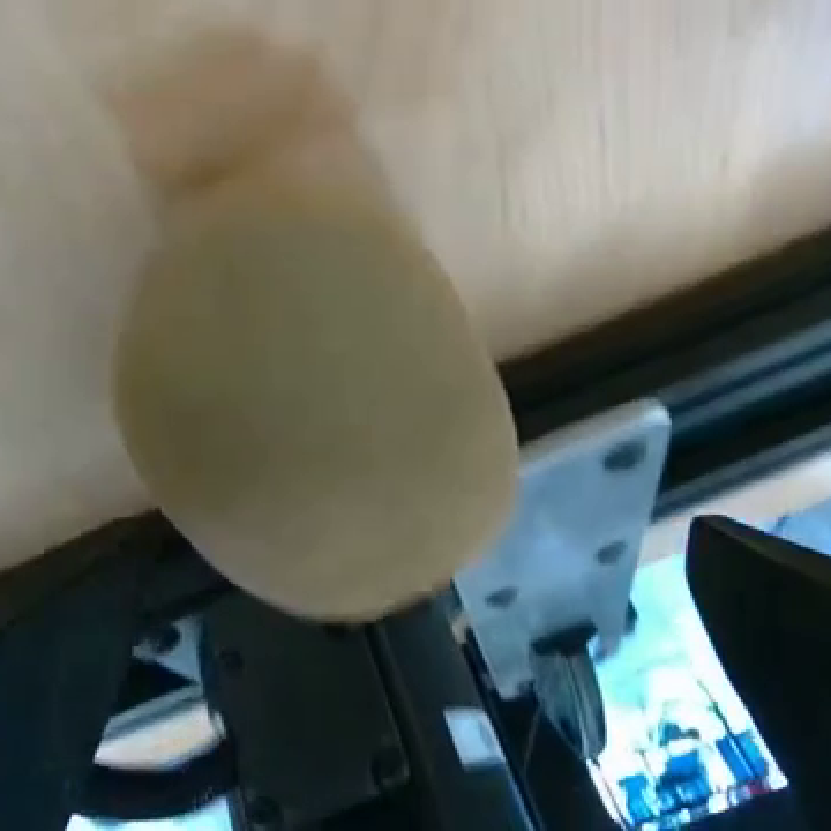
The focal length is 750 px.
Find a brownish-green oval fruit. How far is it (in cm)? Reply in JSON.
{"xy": [310, 407], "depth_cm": 8.4}
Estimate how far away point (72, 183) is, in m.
0.089
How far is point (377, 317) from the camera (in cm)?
8.6
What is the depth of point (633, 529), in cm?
18.5
